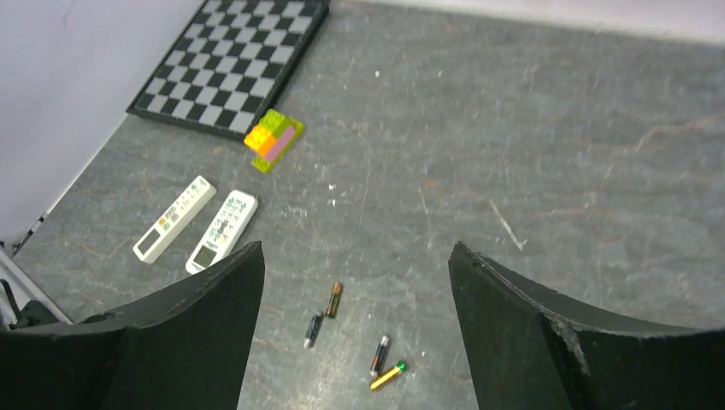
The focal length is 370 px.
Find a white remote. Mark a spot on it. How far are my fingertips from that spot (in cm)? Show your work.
Where the fingertips would meet: pixel (356, 247), depth ~ 15.0 cm
White remote: pixel (200, 191), depth ~ 55.7 cm
Forward = object depth - fingertip depth = 55.7 - 15.0 = 40.7 cm
Right of the fingertips ~ -24.1 cm
Down from the fingertips ~ -3.9 cm
Total distance = sqrt(forward**2 + right**2 + down**2) = sqrt(40.7**2 + (-24.1)**2 + (-3.9)**2) = 47.5 cm
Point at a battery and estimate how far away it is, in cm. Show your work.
Position in the image: (384, 348)
Edge pixels: (373, 377), (387, 336)
Size in pixels = sqrt((387 - 373)**2 + (377 - 336)**2) = 43 px
Real size ~ 4.5 cm
Depth = focal length * real size / size in pixels = 370 * 4.5 / 43 = 38.7 cm
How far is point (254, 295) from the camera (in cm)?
13.4
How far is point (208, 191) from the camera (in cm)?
56.0
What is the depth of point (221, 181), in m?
0.580
